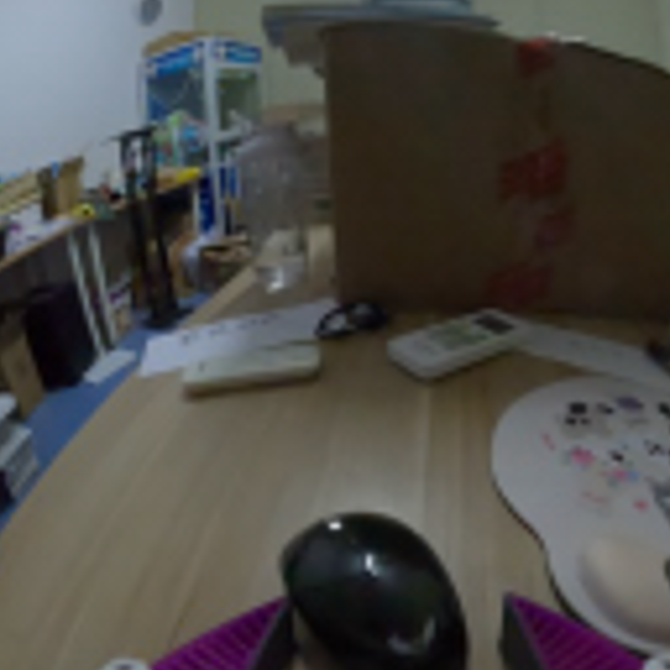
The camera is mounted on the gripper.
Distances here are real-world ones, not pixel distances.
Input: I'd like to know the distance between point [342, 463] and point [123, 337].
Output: Approximately 95.1 inches
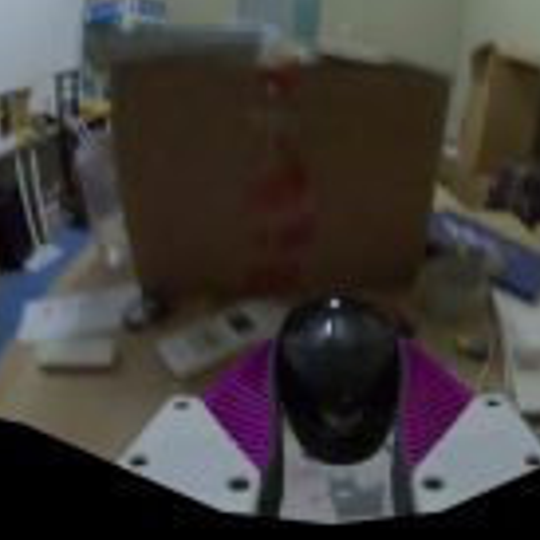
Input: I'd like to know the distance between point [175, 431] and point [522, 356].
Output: Approximately 16.1 inches
